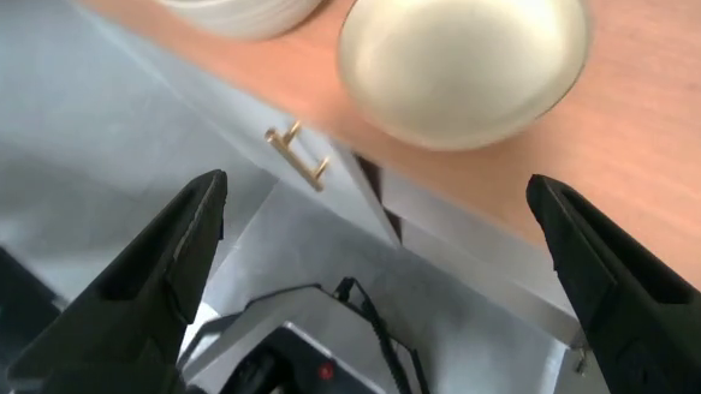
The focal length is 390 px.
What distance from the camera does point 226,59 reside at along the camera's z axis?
0.297 metres

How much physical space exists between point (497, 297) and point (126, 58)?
80.6 centimetres

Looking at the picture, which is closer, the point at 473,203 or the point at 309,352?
the point at 473,203

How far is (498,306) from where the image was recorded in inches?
33.77

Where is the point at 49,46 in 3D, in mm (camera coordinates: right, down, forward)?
(-357, -180, 466)

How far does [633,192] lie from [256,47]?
0.823 feet

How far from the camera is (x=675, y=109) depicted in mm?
195

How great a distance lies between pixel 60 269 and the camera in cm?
69.2

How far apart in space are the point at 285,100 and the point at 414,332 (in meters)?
0.770

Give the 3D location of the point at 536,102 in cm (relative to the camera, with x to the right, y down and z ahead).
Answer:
(10.2, -5.1, 21.4)

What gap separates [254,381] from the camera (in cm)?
77.3

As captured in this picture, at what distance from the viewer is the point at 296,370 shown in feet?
2.425

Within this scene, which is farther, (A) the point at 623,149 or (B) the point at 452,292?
(B) the point at 452,292

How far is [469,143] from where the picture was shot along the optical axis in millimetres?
215

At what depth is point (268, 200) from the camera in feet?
3.593

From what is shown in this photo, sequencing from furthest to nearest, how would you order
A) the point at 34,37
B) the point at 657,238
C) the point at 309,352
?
the point at 309,352
the point at 34,37
the point at 657,238

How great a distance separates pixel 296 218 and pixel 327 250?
0.128 m

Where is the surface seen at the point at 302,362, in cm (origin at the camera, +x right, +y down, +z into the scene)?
(-8.9, 30.7, 73.4)

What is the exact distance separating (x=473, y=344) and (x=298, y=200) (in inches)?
22.15

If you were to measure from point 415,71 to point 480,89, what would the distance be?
0.040 meters

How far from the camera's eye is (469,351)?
862 millimetres

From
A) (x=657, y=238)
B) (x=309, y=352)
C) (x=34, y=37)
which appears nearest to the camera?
(x=657, y=238)
